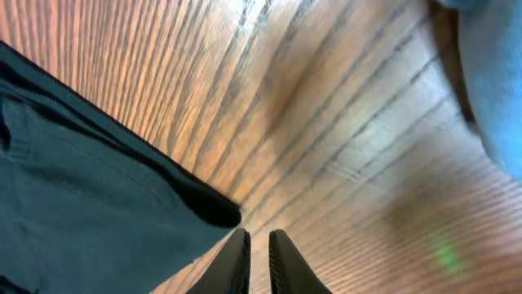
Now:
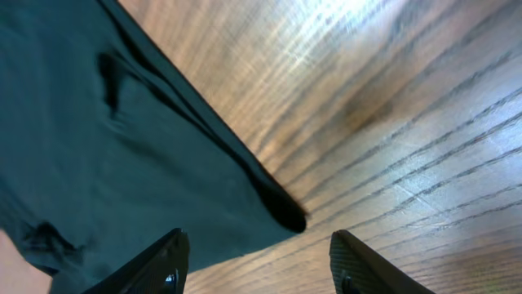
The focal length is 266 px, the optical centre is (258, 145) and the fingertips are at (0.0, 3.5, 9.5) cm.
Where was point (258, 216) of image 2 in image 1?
[188, 220]
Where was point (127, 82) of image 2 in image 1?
[7, 106]
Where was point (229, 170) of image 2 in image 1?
[148, 179]
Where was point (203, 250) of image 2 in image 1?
[155, 265]
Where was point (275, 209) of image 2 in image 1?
[200, 209]
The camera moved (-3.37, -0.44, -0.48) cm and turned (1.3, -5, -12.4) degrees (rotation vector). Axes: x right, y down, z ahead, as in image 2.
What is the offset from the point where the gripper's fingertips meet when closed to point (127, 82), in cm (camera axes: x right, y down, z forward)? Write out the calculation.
In image 1: (7, 106)
Lens distortion: small
Without the rotation = (7, 106) rotated by (-1.3, 5, 12.4) degrees = (61, 68)
Disparity in x = 61 - 127 = -66 px
Pixels from centre = 61 - 258 = -197 px
Depth = (focal length · move right - pixels from centre · move ahead) / disparity = (266 · (-3.37) - (-197) · (-0.48)) / (-66) = (-896.42 - 94.56) / (-66) = -990.98 / (-66) = 15.0 cm
Right of the camera = (x - centre x) · depth / focal length = (127 - 258) · 15.0 / 266 = -7.4 cm
Down from the camera = (y - centre y) · depth / focal length = (82 - 145) · 15.0 / 266 = -3.6 cm
Offset = (right, down, depth) - fingertips = (-7.4, -3.6, 15.0) - (0.0, 3.5, 9.5) = (-7.4, -7.1, 5.5) cm
Between the fingers? no
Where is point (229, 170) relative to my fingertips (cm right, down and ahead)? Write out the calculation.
In image 1: (148, 179)
Lens distortion: small
Without the rotation = (148, 179) rotated by (-1.3, 5, 12.4) degrees = (169, 163)
Disparity in x = 169 - 229 = -60 px
Pixels from centre = 169 - 258 = -89 px
Depth = (focal length · move right - pixels from centre · move ahead) / disparity = (266 · (-3.37) - (-89) · (-0.48)) / (-60) = (-896.42 - 42.72) / (-60) = -939.14 / (-60) = 15.7 cm
Right of the camera = (x - centre x) · depth / focal length = (229 - 258) · 15.7 / 266 = -1.7 cm
Down from the camera = (y - centre y) · depth / focal length = (170 - 145) · 15.7 / 266 = 1.5 cm
Offset = (right, down, depth) - fingertips = (-1.7, 1.5, 15.7) - (0.0, 3.5, 9.5) = (-1.7, -2.0, 6.2) cm
Between the fingers? no
